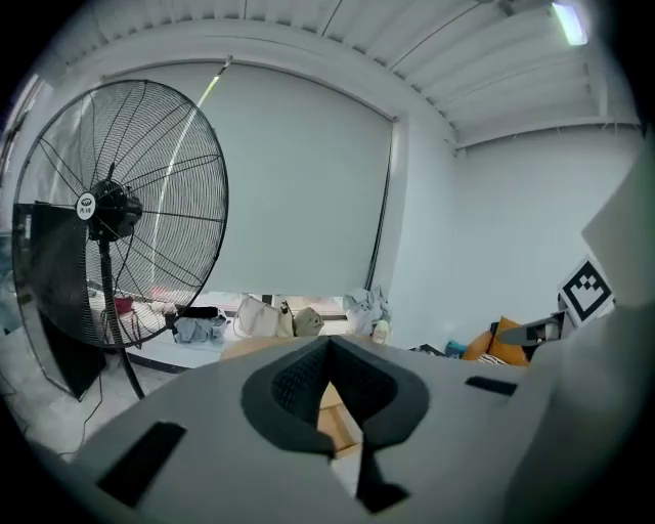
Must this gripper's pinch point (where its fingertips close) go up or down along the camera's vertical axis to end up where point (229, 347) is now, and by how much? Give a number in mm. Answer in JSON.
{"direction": "down", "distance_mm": 389}

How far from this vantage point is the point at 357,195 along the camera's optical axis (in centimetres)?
124.8

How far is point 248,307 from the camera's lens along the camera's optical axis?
36.34 inches

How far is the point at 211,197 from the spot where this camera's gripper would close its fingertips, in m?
0.46

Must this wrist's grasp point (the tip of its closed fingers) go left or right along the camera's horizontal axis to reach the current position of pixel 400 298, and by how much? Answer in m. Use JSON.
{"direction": "right", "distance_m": 0.644}

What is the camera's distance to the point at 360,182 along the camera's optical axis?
4.060 feet

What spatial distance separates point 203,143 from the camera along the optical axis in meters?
0.28

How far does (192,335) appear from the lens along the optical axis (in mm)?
665

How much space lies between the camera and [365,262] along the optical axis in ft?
4.62

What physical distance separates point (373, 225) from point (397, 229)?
0.787 feet

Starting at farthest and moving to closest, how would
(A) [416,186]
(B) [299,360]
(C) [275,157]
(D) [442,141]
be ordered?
(D) [442,141], (A) [416,186], (C) [275,157], (B) [299,360]

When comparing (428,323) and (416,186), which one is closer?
(416,186)

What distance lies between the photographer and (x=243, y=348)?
0.69 m

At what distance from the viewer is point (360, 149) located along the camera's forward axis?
46.46 inches

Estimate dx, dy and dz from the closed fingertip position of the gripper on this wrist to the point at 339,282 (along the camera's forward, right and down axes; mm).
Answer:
(1214, 97, 127)

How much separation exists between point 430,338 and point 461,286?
2.540 feet

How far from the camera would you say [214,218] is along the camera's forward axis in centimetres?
35.6

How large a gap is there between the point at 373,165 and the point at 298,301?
1.43 metres

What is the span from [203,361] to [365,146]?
2.12 metres

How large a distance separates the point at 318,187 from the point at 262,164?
1.438ft

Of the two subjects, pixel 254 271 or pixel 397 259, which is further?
pixel 397 259

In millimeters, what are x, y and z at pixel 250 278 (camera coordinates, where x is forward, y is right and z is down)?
(1001, -532, 115)

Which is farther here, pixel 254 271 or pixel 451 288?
pixel 451 288

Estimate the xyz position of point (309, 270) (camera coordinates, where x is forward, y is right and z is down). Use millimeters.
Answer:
(1185, -136, 65)

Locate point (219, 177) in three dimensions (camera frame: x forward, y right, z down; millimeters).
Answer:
(333, -288, -227)

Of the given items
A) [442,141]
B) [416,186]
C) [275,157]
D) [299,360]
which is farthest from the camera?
[442,141]

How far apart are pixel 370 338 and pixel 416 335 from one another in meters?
0.87
